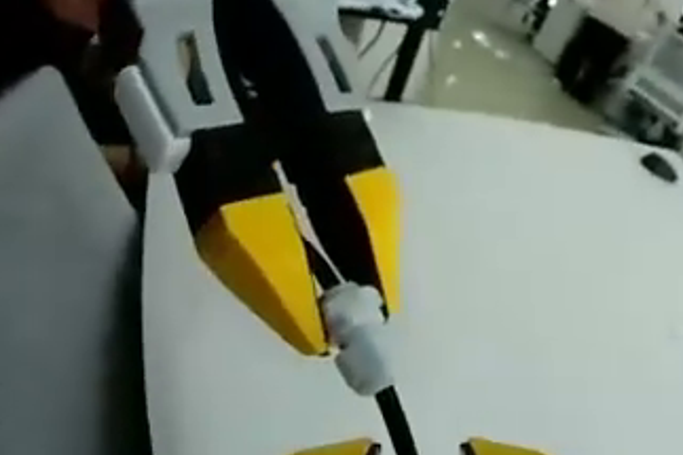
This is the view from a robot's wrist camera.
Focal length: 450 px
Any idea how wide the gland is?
1.5cm
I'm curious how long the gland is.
3.0cm
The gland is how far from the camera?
11.6cm
